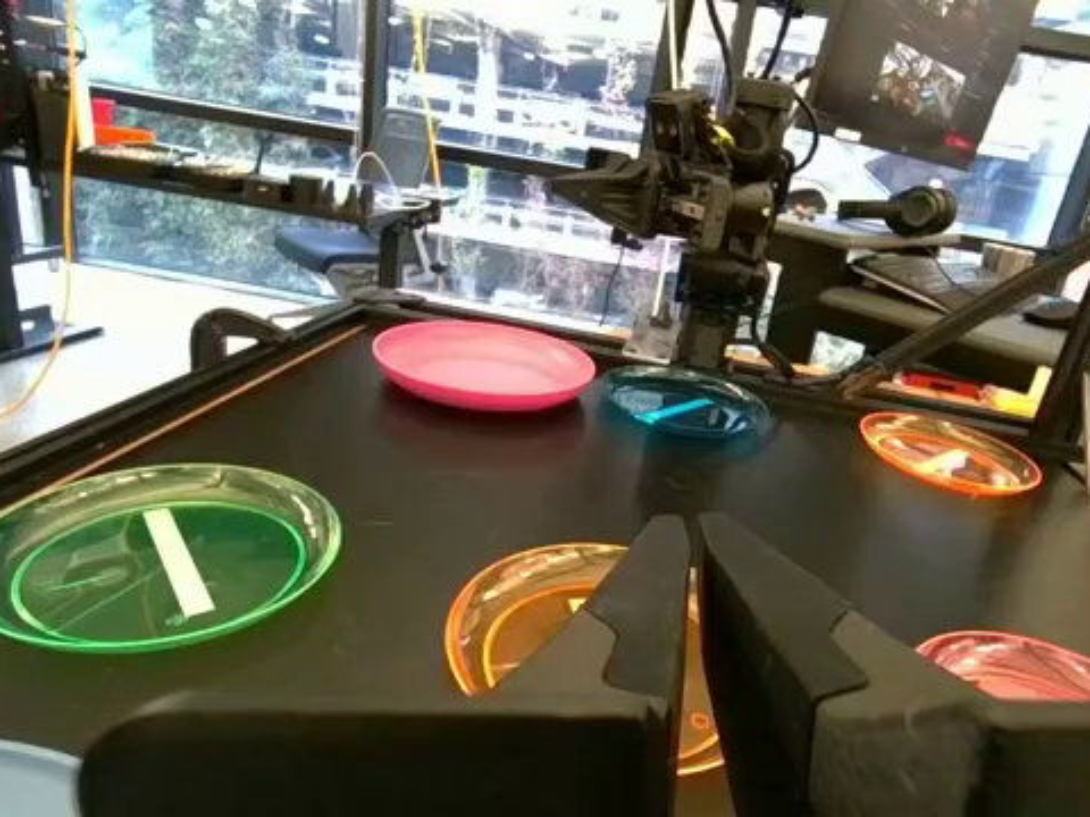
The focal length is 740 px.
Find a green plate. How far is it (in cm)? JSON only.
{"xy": [160, 554], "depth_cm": 36.1}
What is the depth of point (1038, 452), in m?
0.73
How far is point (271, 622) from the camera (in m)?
0.34
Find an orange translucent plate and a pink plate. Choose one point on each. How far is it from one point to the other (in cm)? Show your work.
Orange translucent plate: at (941, 452), depth ≈ 66.2 cm
Pink plate: at (487, 366), depth ≈ 68.9 cm
Difference in the image plane ≈ 42.2 cm
Depth difference = 68.9 − 66.2 = 2.7 cm
Total distance = √(difference in the image plane² + depth difference²) = √(42.2² + 2.7²) = 42.3 cm
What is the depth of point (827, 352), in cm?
110.0
